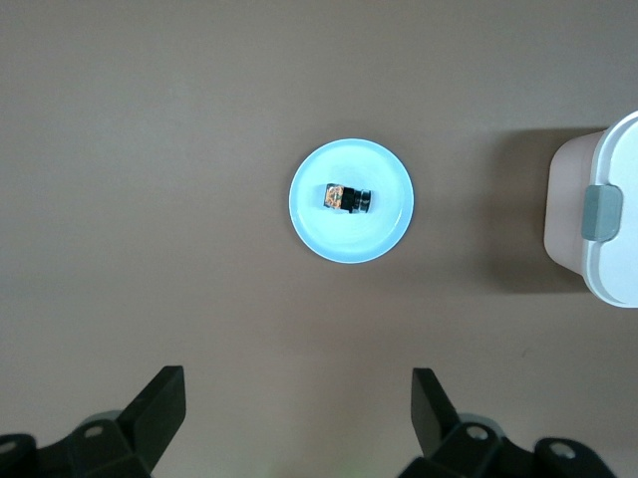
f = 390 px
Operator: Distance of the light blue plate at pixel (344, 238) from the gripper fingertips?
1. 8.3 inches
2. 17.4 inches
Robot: 2
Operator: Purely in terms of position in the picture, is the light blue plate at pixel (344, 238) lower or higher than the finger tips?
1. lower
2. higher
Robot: 2
